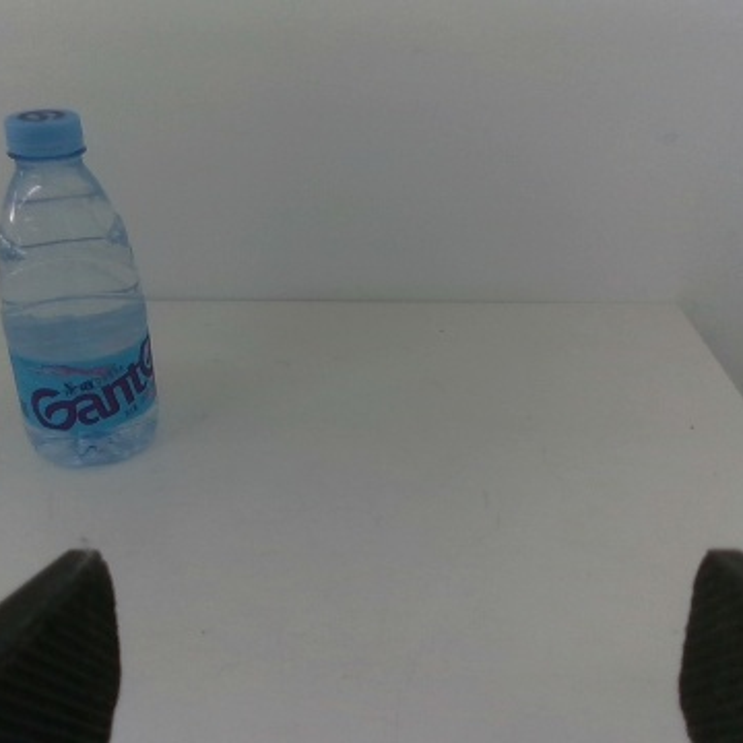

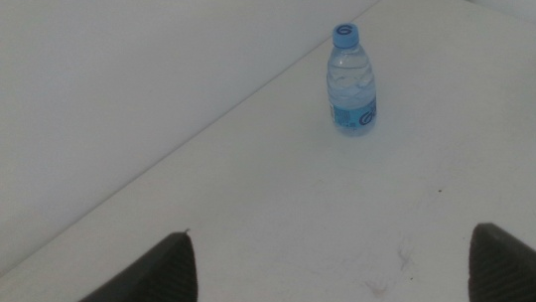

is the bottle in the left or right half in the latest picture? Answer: Right
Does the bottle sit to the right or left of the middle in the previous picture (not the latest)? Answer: Left
